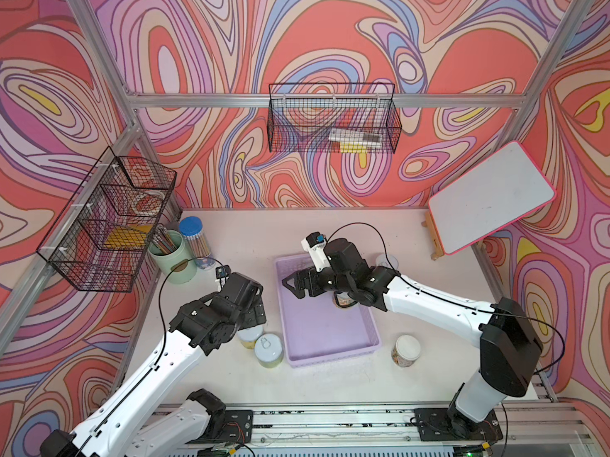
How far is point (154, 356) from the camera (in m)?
0.462
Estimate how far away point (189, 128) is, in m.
0.995
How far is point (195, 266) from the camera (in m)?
1.029
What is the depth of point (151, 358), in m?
0.459
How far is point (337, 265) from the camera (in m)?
0.643
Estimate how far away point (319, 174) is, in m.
1.146
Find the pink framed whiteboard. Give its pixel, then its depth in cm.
(464, 212), 110.3 cm
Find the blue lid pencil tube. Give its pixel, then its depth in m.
(191, 227), 0.908 m
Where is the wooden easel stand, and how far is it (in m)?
(439, 251), 1.035 m
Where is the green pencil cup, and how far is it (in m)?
(169, 250), 0.939 m
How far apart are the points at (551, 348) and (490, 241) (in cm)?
40.8
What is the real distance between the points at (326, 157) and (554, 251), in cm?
73.7
